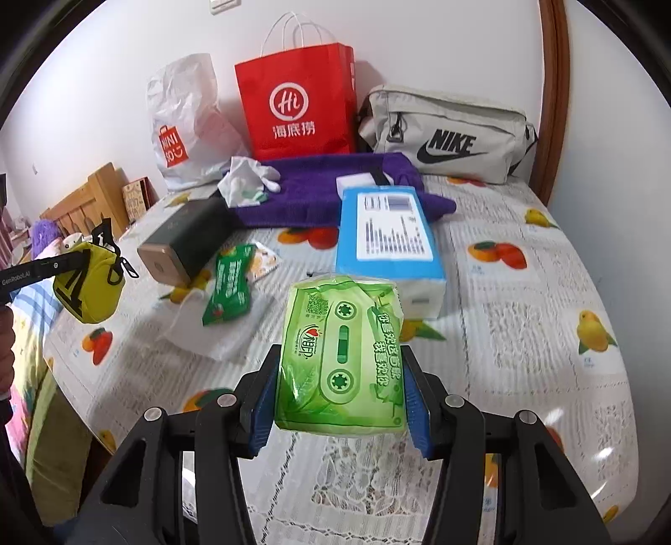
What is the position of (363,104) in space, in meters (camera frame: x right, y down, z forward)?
(0.048, -0.394, 0.461)

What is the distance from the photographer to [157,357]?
0.708 ft

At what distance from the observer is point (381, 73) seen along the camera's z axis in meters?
0.440

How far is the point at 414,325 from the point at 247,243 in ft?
0.806

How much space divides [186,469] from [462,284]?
314 mm

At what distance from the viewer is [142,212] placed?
29.61 inches

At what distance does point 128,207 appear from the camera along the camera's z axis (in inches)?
29.45

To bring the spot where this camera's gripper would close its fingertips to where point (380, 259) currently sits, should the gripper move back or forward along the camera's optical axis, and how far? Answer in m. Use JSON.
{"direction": "forward", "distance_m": 0.076}

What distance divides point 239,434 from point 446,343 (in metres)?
0.190

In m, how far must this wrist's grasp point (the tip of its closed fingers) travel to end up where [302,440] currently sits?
0.088

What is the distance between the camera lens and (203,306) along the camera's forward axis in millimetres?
262

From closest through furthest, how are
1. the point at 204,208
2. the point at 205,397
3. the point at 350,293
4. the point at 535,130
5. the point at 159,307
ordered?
the point at 350,293
the point at 205,397
the point at 159,307
the point at 204,208
the point at 535,130

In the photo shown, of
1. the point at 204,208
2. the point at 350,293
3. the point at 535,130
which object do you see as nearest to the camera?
the point at 350,293

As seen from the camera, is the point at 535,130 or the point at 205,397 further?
the point at 535,130

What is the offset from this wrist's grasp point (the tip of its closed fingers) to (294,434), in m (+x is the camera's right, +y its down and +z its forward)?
(-0.035, 0.074, 0.037)

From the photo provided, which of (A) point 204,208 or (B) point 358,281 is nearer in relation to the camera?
(B) point 358,281

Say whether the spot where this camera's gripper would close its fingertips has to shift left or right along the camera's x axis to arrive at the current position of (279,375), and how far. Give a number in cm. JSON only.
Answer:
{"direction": "left", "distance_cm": 2.5}

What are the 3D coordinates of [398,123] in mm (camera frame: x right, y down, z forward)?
(111, -312, 418)

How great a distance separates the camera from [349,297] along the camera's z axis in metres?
0.118

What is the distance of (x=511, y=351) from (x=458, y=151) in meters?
0.389

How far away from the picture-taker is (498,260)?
0.274 meters

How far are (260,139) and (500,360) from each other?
1.945 ft

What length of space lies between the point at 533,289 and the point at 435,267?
15.2cm

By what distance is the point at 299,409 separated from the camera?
8.8cm

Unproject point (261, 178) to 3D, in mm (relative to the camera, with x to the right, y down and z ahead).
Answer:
(-148, -199, 436)

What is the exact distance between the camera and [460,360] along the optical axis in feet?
0.639
